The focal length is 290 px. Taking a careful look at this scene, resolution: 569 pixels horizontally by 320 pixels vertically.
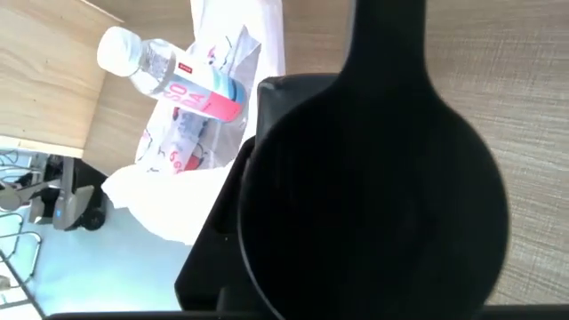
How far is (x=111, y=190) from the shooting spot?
367mm

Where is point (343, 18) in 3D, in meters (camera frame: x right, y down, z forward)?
(0.064, -0.147, 0.307)

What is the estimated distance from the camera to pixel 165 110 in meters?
0.429

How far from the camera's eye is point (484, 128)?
0.225 meters

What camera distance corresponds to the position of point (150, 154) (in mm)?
429

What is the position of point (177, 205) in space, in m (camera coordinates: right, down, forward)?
(-0.117, 0.055, 0.319)

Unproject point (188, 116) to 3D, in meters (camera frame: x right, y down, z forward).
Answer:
(-0.142, -0.061, 0.436)

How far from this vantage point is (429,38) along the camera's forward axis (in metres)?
0.257

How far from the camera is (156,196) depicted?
0.336 m

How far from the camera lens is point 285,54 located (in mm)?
342

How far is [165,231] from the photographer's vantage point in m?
0.333

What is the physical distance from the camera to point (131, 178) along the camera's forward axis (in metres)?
0.370
